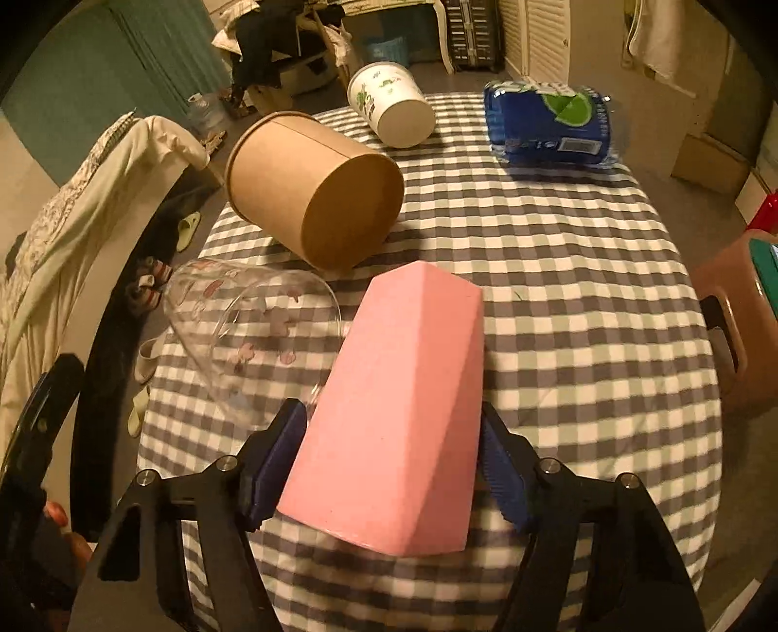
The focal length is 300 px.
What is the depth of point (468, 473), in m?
0.084
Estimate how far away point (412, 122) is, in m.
0.214
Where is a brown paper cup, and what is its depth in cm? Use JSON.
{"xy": [325, 194], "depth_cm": 12.9}
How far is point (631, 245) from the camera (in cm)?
14.7
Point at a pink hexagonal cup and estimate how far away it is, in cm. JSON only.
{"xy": [382, 475], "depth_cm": 7.1}
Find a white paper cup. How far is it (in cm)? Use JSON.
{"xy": [384, 93], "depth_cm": 19.8}
